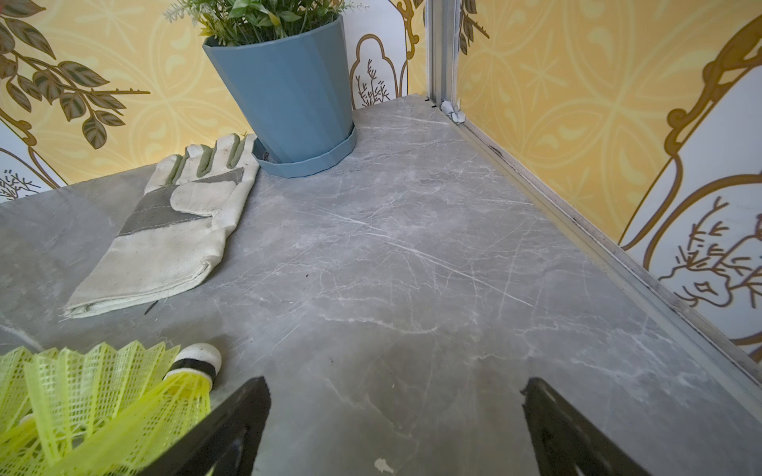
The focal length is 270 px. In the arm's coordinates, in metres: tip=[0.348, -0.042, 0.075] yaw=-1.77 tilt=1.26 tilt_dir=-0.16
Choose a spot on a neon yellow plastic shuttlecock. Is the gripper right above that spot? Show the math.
Neon yellow plastic shuttlecock: at (147, 428)
Spot straight below the gripper: (406, 440)
Gap right in the picture ≈ -0.116 m
Gap up in the picture ≈ -0.003 m
Picture right, in the arm's axes = (cos(yaw), sin(yaw)) = (cos(-1.77), sin(-1.77)) = (-0.198, -0.980)
Picture up, in the arm's axes = (-sin(yaw), cos(yaw)) = (0.980, -0.198)
Move = gap right × picture right + gap up × picture up = -0.116 × (-0.198, -0.980) + (-0.003) × (0.980, -0.198) = (0.020, 0.114) m
Goal = tip + move = (0.348, -0.042) + (0.020, 0.114) = (0.368, 0.072) m
Length of the move = √(0.020² + 0.114²) = 0.116 m
Lined up (within 0.02 m)? 0.116 ≥ 0.02, so no
